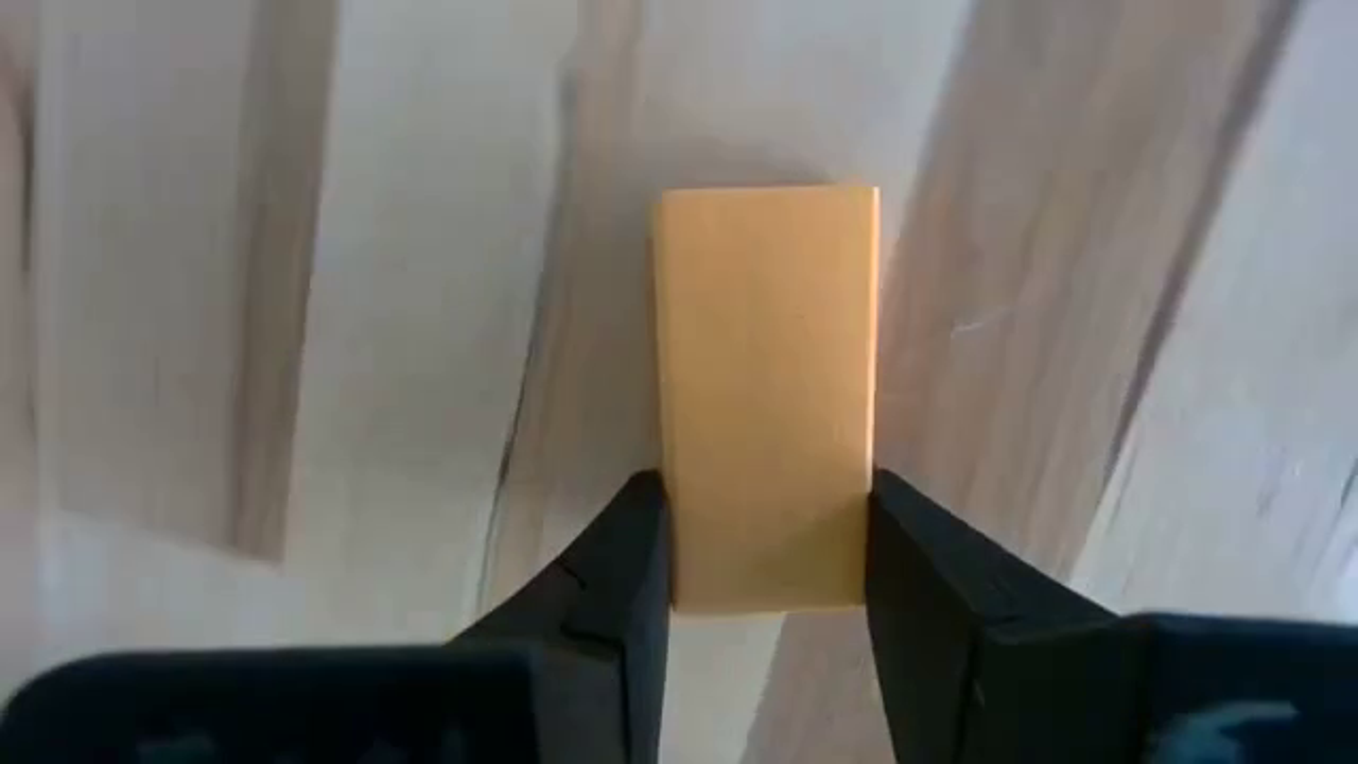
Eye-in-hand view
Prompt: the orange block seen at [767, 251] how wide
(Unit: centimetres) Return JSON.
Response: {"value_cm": 2.8}

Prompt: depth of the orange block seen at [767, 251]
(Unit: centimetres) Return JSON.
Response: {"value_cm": 9.0}

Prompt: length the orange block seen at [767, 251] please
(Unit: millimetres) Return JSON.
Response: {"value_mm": 57}

